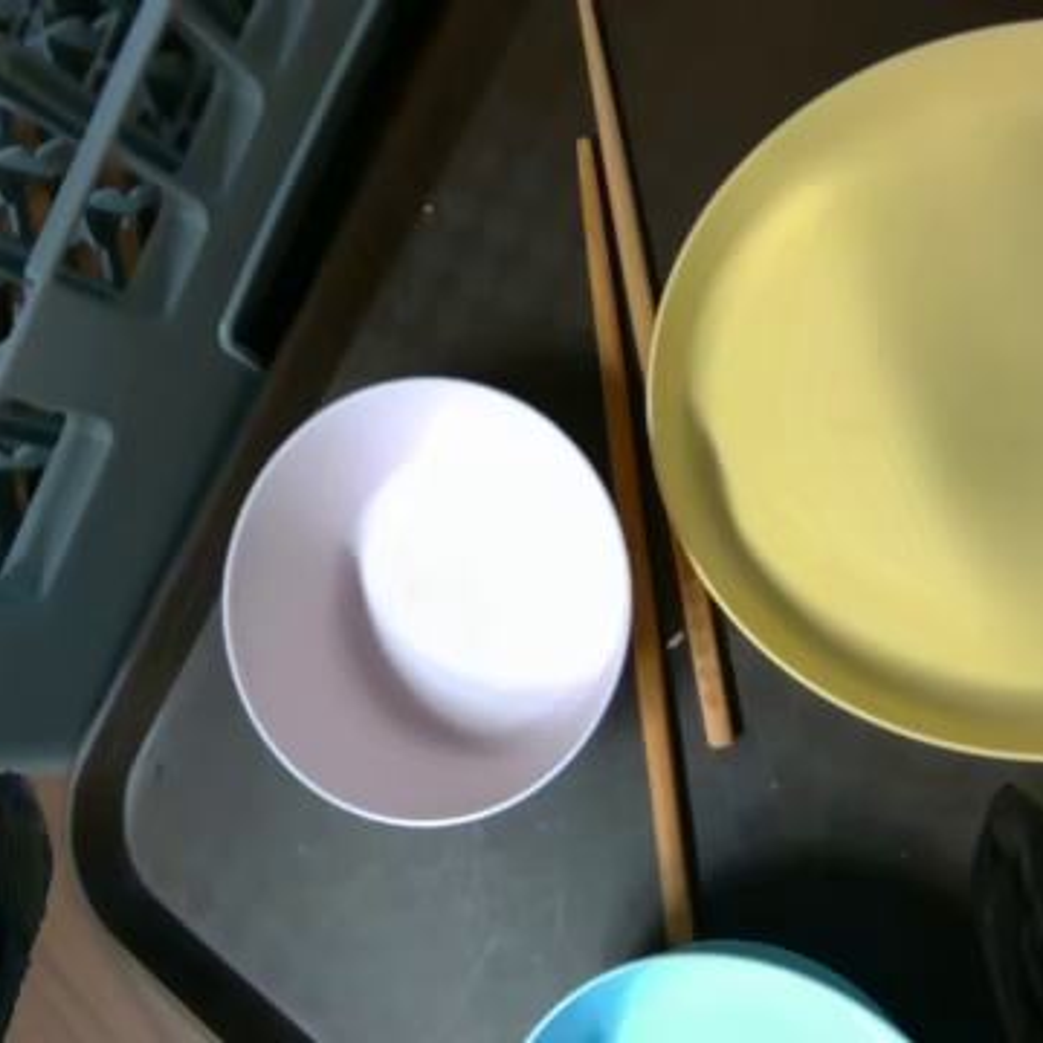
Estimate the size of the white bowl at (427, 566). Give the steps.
Real size: about 12.0 cm
Edge pixels: (427, 380), (427, 824)
Apparent size = 824 - 380 = 444 px
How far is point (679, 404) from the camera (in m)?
0.269
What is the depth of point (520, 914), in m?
0.281
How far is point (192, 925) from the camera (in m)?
0.320
